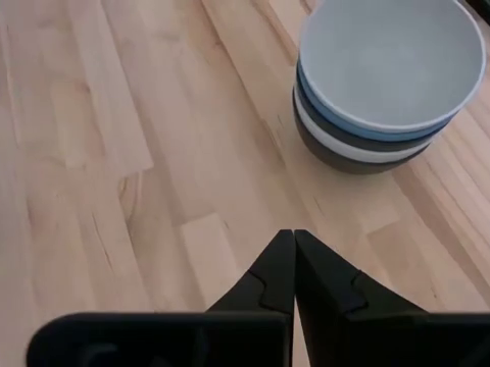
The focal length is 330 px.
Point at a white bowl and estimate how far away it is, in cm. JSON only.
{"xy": [394, 54], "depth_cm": 29.5}
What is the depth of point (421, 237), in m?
0.356
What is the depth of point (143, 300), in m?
0.319
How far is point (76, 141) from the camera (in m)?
0.385
